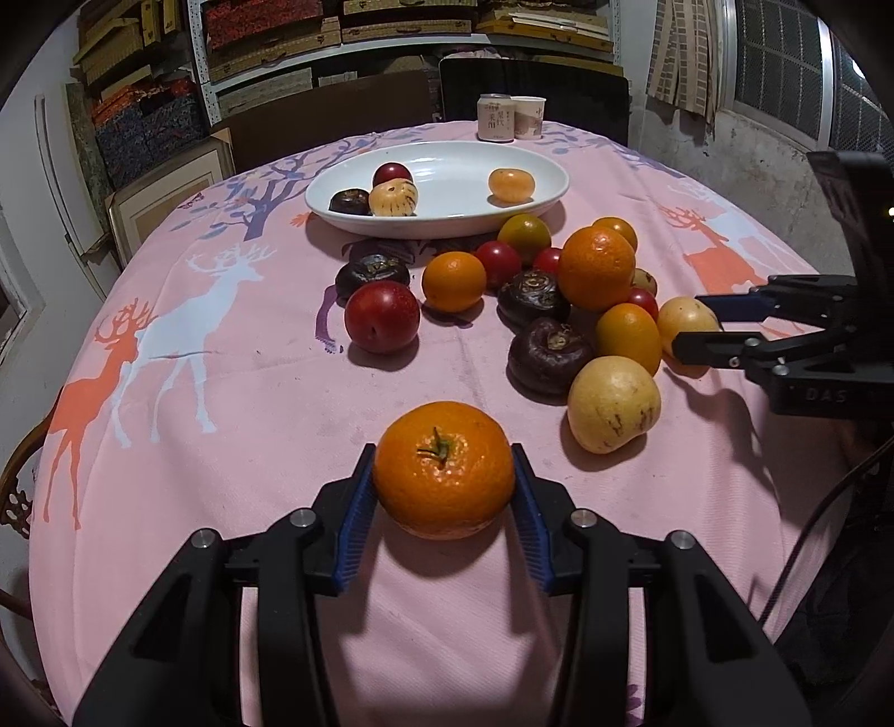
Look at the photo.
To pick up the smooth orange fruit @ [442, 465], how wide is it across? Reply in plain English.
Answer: roughly 4.1 cm
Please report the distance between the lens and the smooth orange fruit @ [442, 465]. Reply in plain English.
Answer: That's 9.0 cm.
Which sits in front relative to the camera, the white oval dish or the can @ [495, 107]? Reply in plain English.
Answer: That would be the white oval dish.
